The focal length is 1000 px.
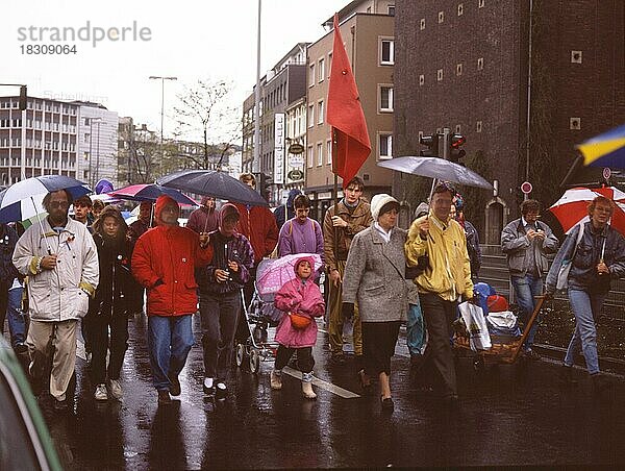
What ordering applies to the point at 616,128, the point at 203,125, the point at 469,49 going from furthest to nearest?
the point at 469,49 > the point at 203,125 > the point at 616,128

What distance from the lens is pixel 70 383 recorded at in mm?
8820

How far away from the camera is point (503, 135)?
146ft

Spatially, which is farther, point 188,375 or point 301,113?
point 301,113

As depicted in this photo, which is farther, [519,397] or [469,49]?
[469,49]

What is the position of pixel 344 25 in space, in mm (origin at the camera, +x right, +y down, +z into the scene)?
(2033, -13429, 63750)

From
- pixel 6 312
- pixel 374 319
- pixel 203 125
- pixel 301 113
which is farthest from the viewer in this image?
pixel 301 113

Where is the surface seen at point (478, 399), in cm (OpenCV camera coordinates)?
(162, 160, 970)

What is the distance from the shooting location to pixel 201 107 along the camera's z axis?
125 feet

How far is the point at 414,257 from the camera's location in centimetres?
927

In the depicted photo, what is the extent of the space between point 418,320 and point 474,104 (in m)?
37.1

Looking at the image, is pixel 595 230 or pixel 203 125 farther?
pixel 203 125

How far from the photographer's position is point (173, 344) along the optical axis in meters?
9.05

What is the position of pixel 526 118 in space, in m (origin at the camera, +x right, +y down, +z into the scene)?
(9.27, -5.08, 43.16)

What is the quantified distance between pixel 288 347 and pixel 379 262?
130 centimetres

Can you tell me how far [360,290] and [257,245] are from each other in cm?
319

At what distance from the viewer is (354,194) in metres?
11.7

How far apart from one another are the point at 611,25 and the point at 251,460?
4080 centimetres

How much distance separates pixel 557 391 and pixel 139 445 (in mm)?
4699

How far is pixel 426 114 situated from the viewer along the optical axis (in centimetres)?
5244

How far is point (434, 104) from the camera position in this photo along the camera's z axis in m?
51.6

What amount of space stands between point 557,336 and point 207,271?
23.9ft

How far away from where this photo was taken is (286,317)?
971 cm
